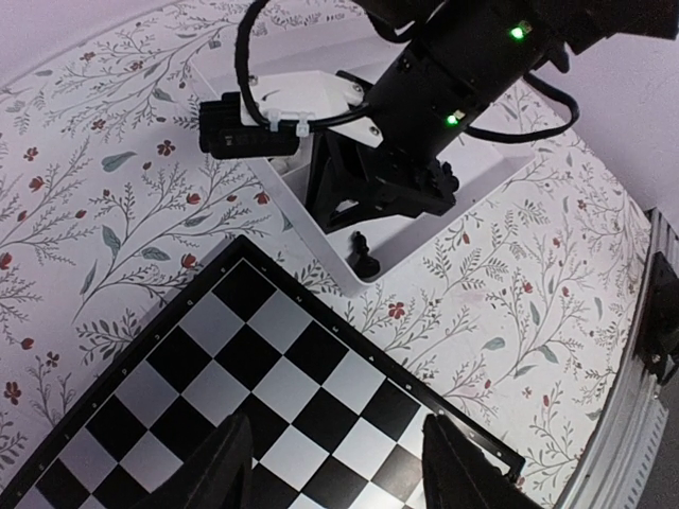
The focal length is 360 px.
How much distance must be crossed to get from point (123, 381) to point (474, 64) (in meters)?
0.266

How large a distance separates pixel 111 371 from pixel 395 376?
0.614ft

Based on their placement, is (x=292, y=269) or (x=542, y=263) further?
(x=542, y=263)

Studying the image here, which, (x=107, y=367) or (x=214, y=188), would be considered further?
(x=214, y=188)

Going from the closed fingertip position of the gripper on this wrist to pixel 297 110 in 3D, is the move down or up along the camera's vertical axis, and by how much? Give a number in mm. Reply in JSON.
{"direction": "up", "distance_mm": 123}

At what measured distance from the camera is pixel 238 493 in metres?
0.079

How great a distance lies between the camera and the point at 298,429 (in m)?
0.205

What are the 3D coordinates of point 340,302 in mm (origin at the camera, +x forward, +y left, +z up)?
(264, -3, -39)

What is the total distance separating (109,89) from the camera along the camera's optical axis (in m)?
0.294

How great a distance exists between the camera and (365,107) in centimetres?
19.1

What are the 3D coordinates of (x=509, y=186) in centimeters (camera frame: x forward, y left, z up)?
(36.3, -19.0, 7.0)

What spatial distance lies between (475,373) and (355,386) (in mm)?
107

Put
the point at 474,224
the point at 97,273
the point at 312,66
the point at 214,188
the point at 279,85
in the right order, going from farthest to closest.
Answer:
1. the point at 312,66
2. the point at 474,224
3. the point at 214,188
4. the point at 97,273
5. the point at 279,85

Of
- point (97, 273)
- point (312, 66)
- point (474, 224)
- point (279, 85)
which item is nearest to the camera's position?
point (279, 85)

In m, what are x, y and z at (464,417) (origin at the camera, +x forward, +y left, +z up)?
(0.232, -0.092, -0.121)

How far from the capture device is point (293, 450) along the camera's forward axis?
198 mm

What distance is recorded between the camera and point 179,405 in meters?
0.193

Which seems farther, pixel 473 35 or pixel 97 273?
pixel 97 273

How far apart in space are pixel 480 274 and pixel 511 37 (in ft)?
0.698

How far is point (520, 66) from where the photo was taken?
0.146 m

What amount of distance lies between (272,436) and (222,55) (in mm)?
330

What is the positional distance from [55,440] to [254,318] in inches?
6.38

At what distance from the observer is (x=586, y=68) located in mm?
421

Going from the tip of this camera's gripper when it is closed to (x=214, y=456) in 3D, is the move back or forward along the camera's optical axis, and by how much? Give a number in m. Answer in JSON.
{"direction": "back", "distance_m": 0.025}

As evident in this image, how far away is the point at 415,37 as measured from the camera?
0.548ft

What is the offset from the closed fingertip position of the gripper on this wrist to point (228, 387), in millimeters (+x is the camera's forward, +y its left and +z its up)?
(112, 67, -33)

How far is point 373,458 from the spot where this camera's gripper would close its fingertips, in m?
0.143
